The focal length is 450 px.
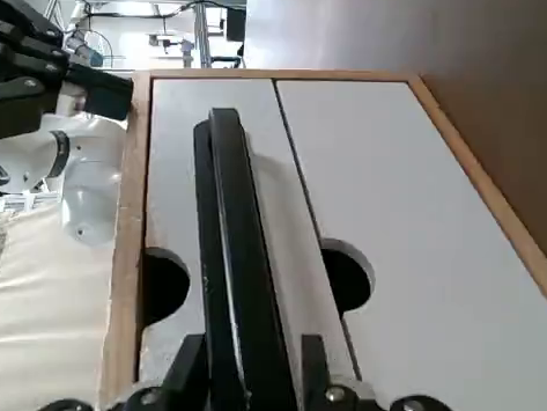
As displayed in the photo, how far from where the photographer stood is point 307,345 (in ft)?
0.453

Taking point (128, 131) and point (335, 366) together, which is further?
point (128, 131)

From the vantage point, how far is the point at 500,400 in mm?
168

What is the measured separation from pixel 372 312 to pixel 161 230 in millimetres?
102

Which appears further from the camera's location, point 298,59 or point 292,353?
point 298,59

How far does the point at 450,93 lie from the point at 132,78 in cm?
21.2

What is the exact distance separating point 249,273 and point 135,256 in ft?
0.215

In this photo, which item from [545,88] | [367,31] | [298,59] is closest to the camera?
[545,88]

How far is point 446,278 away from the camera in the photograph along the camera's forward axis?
0.205 m

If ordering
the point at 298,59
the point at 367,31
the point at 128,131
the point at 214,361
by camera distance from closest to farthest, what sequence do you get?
the point at 214,361
the point at 128,131
the point at 367,31
the point at 298,59

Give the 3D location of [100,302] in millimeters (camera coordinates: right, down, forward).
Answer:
(-575, 322, 1495)

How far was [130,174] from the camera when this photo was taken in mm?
232

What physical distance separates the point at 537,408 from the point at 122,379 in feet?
0.505

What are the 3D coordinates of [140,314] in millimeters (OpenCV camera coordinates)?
(-53, 43, 181)

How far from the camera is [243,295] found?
0.150 m

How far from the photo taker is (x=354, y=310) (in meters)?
0.189

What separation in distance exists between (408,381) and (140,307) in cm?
10.9

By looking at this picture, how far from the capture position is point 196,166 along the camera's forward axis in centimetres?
23.1

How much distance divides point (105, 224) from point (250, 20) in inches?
28.82

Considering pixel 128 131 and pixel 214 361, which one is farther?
pixel 128 131

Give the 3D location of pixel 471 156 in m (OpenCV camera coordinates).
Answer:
(0.120, -0.030, 0.268)

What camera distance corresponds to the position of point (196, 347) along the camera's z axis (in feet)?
0.455

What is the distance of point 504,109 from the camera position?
0.244m
